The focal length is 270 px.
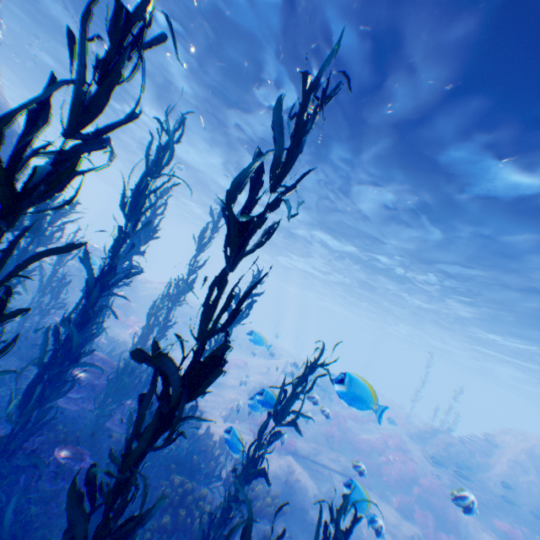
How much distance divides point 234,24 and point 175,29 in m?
2.61

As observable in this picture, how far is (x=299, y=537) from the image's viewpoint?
426 inches

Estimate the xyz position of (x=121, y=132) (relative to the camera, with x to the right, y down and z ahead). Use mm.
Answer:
(-11454, -10610, 20766)

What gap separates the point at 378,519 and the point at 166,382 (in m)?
7.19

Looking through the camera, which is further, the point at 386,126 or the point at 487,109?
the point at 386,126

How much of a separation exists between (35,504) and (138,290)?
2068cm

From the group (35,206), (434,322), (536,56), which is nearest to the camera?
(35,206)

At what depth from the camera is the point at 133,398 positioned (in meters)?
8.55

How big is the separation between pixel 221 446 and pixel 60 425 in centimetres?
537

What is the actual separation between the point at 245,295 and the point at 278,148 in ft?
5.00

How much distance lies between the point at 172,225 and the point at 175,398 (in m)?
67.5

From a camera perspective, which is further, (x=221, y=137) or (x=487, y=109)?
(x=221, y=137)

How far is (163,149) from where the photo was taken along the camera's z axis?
17.1ft

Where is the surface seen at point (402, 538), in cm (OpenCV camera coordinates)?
(623, 1267, 1273)

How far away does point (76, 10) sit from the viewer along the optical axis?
10383 mm

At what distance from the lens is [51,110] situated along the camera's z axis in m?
2.15

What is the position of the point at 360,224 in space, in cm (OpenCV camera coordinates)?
(528, -263, 1572)

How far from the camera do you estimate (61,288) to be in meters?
9.04

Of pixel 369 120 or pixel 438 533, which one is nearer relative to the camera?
pixel 369 120

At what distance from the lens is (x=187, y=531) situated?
6.14m

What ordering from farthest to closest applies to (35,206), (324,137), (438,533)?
1. (438,533)
2. (324,137)
3. (35,206)

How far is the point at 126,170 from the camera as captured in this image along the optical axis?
106 feet

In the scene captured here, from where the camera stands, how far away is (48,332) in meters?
4.88
